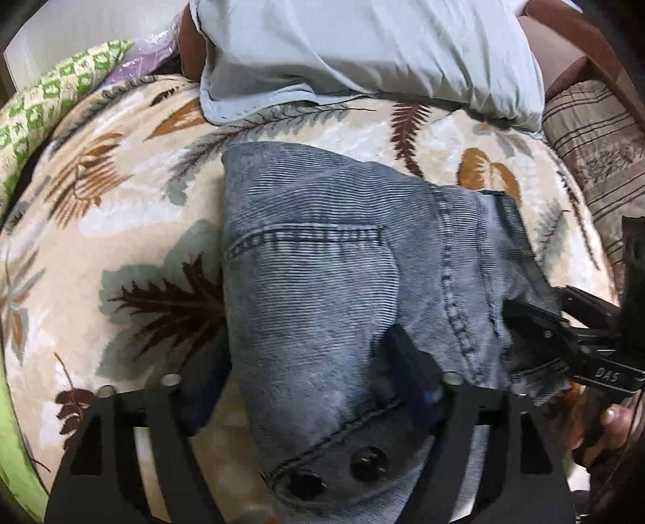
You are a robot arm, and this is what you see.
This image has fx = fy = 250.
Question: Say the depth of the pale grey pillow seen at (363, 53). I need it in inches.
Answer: 7.9 in

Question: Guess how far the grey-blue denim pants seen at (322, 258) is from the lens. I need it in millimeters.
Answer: 101 mm

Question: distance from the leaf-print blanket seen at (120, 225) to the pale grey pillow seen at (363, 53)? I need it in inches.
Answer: 12.1 in

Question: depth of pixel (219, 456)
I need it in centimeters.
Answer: 11.0 cm

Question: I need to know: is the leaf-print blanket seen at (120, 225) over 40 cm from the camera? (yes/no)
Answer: no

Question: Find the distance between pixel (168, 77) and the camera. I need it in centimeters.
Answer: 27.7 cm

